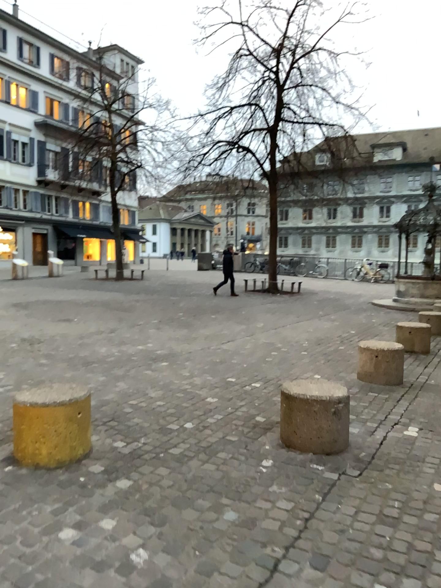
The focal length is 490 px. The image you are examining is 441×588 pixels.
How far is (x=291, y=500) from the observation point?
273 centimetres

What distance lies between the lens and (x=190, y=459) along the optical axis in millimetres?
3248

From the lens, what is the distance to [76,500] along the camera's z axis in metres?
2.69

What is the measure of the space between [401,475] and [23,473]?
234cm

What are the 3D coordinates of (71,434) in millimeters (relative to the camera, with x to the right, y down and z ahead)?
(-938, 927, 3102)

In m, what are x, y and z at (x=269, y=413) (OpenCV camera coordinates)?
(0.42, 1.07, 4.18)

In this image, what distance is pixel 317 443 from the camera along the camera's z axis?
3352 mm

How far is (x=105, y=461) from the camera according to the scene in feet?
10.4

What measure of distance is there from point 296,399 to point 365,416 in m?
1.15

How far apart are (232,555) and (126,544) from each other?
0.50 metres

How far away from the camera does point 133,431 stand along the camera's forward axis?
3701 millimetres

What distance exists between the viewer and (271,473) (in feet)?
10.1

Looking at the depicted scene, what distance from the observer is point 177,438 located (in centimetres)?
359

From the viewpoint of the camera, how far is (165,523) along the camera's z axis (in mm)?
2496

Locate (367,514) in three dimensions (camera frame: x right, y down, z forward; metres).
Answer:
(0.78, 1.20, 2.59)
